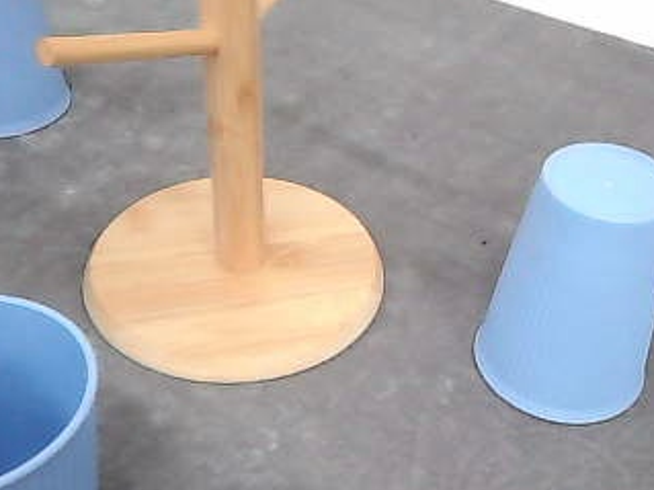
What depth does the camera see pixel (271, 306) at?
[A] 453 mm
[B] 1982 mm
[C] 947 mm
Answer: A
pixel (306, 343) or pixel (107, 91) nearer to camera
[A] pixel (107, 91)
[B] pixel (306, 343)
Answer: B
What's the distance to pixel (488, 417) from the camera position?
[A] 418 mm
[B] 232 mm
Answer: A
